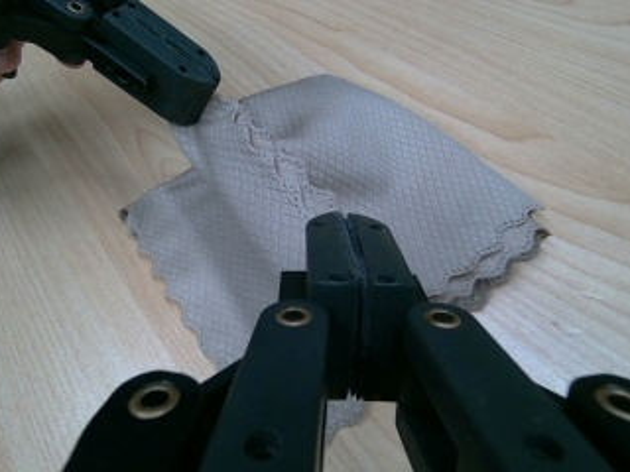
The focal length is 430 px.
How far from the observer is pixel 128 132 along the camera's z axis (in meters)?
0.230

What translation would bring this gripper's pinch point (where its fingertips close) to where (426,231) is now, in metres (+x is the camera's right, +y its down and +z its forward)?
(0.032, -0.008, 0.040)

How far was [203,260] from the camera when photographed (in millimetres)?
174

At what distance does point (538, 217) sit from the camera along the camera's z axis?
0.163 m

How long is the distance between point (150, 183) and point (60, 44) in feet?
0.256

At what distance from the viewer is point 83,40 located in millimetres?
137

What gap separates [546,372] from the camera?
0.434ft

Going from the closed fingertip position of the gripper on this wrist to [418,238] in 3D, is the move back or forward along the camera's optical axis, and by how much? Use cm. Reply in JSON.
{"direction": "forward", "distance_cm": 3.8}

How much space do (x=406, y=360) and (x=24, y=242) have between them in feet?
0.636

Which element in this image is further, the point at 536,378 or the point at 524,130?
the point at 524,130

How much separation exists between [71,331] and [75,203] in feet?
0.227

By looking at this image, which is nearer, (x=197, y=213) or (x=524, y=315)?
(x=524, y=315)

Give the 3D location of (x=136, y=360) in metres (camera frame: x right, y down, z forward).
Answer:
(-0.065, 0.046, 0.154)

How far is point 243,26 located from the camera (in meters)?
0.273

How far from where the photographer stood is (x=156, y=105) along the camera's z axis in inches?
6.07

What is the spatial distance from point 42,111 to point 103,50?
0.483ft

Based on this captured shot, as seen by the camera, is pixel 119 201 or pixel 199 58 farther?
pixel 119 201

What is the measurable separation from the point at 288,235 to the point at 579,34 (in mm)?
195

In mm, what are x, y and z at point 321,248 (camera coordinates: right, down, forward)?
(1, 3, 89)

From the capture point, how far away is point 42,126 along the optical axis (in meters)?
0.244

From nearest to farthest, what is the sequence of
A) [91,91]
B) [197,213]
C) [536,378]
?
[536,378] → [197,213] → [91,91]

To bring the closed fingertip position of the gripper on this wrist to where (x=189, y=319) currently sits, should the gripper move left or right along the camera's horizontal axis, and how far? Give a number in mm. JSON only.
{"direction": "left", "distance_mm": 54}

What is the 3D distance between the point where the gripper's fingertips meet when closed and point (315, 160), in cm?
6.7

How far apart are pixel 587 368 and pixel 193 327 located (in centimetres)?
13.1

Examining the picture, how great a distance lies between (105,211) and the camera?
0.199 meters

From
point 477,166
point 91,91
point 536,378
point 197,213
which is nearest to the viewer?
point 536,378

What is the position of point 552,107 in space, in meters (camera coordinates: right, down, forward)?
(0.108, -0.059, 0.195)
